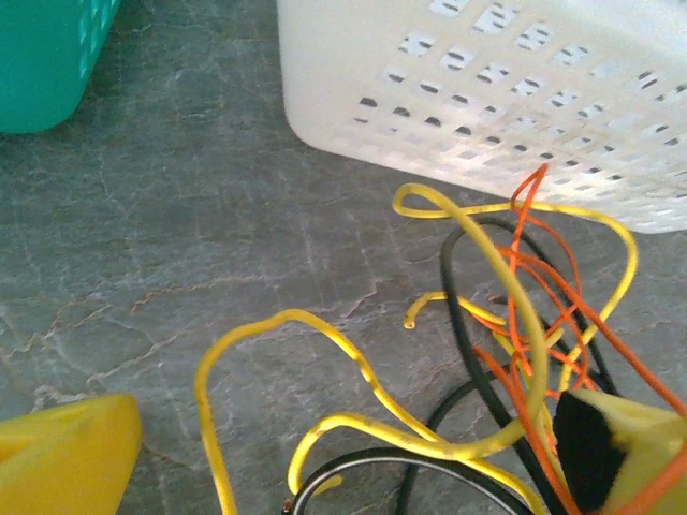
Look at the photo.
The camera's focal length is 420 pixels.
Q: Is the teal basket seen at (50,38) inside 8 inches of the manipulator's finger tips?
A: yep
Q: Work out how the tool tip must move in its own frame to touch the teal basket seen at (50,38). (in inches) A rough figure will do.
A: 3 inches left, 3 inches up and 2 inches forward
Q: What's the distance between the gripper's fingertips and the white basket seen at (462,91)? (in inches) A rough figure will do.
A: 3 inches
